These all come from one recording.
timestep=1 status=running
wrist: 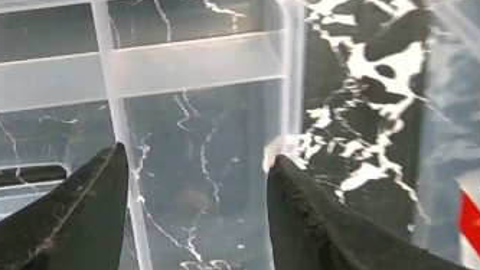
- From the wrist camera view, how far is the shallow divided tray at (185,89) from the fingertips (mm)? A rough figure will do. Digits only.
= 42
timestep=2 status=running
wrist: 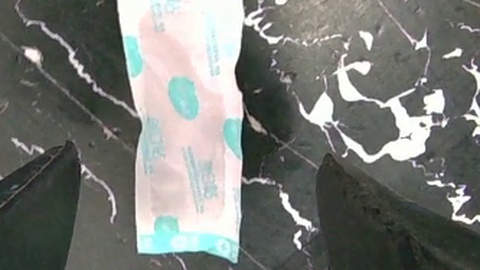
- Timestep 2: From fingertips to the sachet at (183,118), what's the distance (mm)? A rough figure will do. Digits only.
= 13
